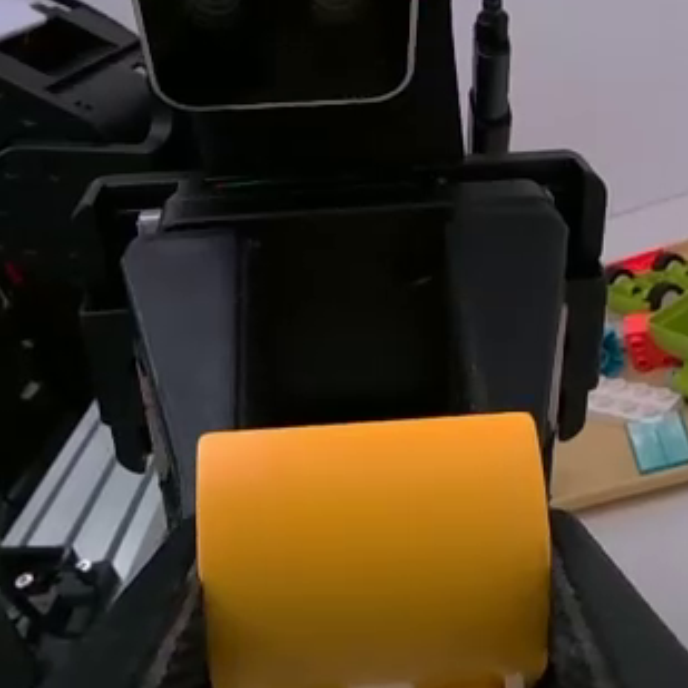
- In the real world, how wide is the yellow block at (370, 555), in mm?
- 31 millimeters
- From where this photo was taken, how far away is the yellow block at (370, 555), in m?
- 0.077 meters
